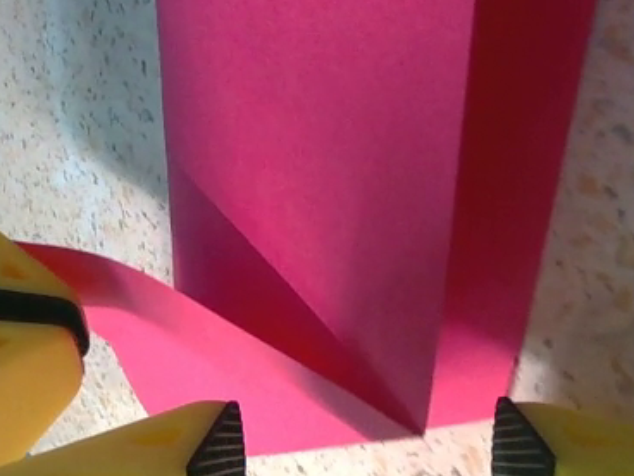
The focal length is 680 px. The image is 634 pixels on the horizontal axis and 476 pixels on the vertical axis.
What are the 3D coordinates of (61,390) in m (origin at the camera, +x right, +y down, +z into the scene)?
(-0.046, 0.027, 0.127)

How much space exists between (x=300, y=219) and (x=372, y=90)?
3.1 centimetres

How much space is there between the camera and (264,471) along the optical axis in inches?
6.65

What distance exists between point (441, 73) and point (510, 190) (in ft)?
0.057

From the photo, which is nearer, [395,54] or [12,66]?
[395,54]

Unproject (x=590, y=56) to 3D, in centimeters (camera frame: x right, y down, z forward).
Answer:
(3.2, -2.1, 7.6)

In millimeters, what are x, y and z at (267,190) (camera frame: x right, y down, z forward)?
(-8, -8, 119)

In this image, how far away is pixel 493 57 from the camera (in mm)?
74

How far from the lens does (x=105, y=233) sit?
207 mm

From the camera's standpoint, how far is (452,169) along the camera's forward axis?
0.264ft

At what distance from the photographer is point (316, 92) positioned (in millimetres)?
99

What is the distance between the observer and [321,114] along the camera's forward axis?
0.099m

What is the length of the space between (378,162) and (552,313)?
3.1 centimetres

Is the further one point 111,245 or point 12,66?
point 12,66

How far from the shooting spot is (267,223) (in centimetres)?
12.2

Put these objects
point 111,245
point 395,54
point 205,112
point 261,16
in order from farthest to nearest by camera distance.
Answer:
point 111,245 > point 205,112 > point 261,16 > point 395,54

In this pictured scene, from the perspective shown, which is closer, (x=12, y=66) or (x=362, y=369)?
(x=362, y=369)

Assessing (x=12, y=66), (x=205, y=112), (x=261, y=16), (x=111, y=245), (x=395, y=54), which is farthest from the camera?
(x=12, y=66)

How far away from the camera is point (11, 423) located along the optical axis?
0.394 feet

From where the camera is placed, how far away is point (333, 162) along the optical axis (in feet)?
0.327
